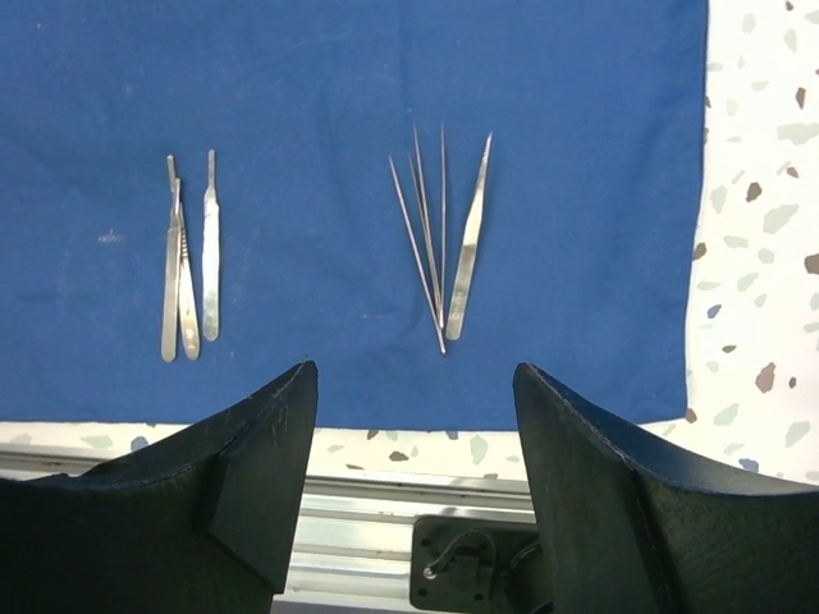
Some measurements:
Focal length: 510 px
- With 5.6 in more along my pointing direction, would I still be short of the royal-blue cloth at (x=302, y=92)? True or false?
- True
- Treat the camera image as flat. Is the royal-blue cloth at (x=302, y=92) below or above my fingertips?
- In the camera image, the royal-blue cloth at (x=302, y=92) is above the fingertips.
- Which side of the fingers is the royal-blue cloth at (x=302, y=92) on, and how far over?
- 7.2 cm left, more or less.
